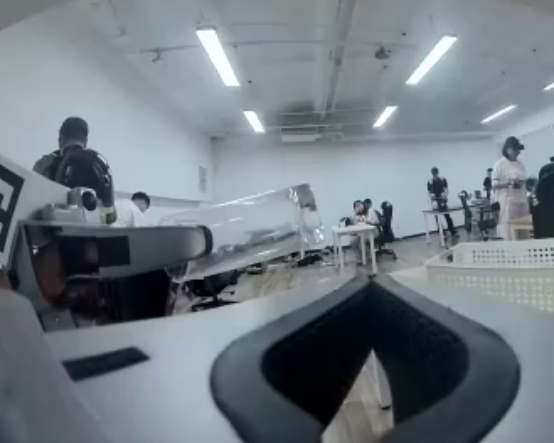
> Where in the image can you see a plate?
I'd need a view that shows the plate, and this one doesn't.
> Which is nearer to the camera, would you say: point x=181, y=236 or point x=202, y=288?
point x=181, y=236
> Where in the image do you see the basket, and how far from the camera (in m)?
x=507, y=255, 0.53 m
